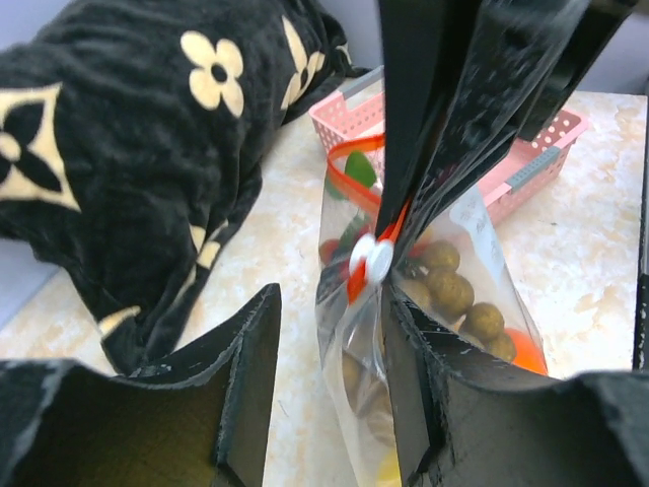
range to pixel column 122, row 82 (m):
0.431
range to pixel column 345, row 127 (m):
0.606
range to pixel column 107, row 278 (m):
0.459
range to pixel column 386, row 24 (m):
0.116
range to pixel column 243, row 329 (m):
0.100
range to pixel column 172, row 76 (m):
0.466
